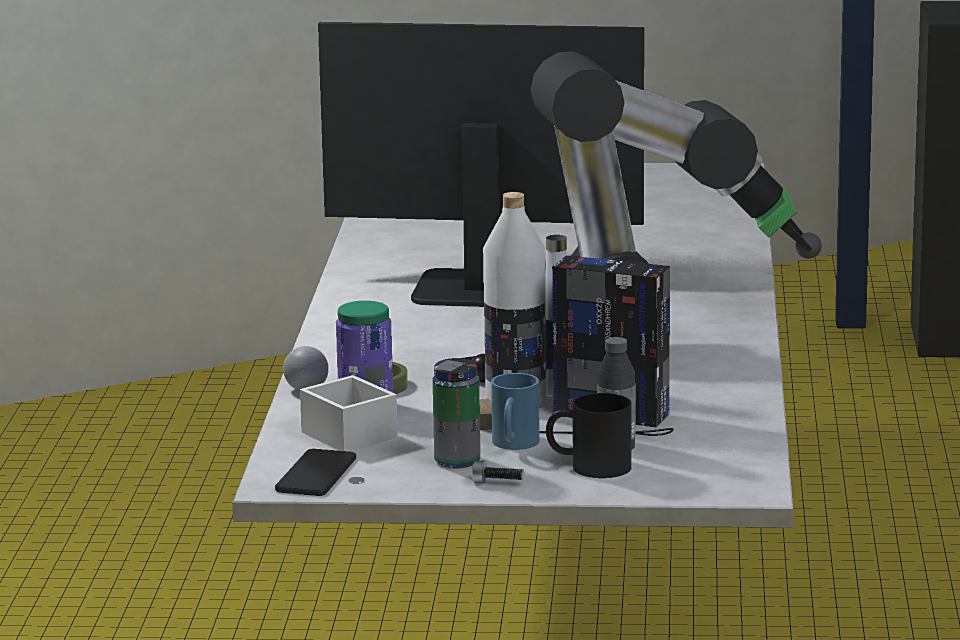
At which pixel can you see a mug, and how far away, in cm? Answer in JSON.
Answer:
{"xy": [598, 435], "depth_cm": 396.4}

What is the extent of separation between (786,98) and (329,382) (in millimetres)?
3566

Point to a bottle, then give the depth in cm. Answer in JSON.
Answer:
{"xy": [514, 297], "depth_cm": 417.7}

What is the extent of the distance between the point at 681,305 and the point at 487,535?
1.398m

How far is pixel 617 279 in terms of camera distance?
13.507 feet

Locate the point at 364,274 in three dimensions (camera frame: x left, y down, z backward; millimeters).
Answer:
(190, -75, -4865)

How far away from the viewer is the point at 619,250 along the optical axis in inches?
171.76

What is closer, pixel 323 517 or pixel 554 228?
pixel 323 517

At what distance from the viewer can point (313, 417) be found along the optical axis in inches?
162.81

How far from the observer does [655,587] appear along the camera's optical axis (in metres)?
5.708

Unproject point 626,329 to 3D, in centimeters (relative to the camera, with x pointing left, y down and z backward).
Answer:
(-20.5, 1.3, -413.5)

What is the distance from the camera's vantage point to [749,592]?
5.678 meters

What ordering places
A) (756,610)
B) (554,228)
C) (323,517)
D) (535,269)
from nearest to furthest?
(323,517) < (535,269) < (554,228) < (756,610)

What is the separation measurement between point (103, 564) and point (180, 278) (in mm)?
1165

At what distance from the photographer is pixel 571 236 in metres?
5.050

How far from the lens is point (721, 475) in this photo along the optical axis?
3.986 m

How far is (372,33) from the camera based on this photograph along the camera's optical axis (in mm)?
4659

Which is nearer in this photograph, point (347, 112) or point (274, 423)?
point (274, 423)

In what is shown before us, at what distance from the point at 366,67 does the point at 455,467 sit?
899 mm
